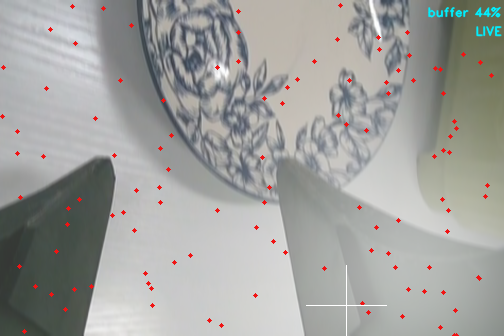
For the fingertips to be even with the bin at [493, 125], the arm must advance one hundred twelve millimetres.
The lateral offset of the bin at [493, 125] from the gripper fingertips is two hundred twenty-three millimetres right.
